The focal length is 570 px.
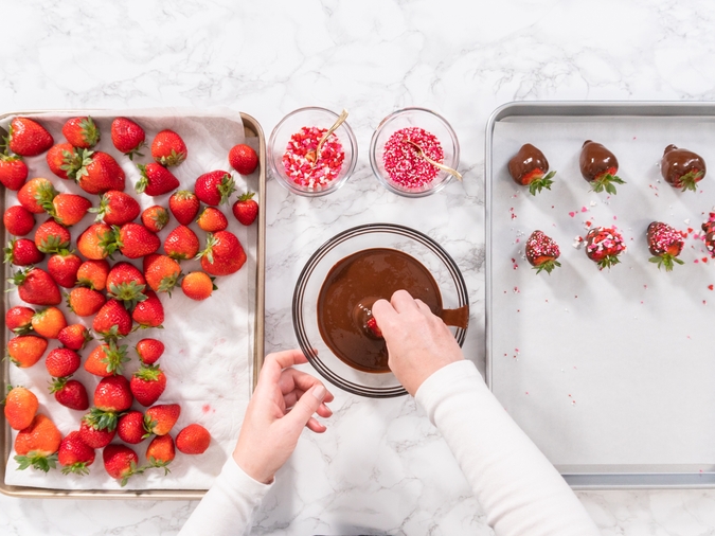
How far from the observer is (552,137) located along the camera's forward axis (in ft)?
3.27

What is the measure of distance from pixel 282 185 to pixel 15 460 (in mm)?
658

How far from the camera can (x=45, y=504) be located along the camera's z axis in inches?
41.0

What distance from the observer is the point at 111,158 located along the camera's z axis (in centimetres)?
96

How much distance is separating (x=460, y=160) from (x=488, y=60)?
19 cm

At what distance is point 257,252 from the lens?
0.97 meters

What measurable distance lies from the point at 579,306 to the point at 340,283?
424mm

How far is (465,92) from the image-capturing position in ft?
3.40

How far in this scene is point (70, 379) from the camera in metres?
0.98

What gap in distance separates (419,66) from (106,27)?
58cm

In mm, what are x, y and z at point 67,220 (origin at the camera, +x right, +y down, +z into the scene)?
(-485, -79, 949)

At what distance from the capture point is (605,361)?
100cm

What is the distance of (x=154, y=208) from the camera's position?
95 centimetres

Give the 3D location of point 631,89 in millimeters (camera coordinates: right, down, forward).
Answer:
(501, -326, 1048)

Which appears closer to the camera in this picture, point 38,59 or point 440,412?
point 440,412

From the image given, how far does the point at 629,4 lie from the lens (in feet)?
3.45

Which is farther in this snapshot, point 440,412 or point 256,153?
point 256,153

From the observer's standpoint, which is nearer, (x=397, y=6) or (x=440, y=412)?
(x=440, y=412)

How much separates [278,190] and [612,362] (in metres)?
0.66

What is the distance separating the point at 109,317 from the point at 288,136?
0.44 metres

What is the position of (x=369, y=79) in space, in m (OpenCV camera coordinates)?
(0.02, -0.34, 1.03)
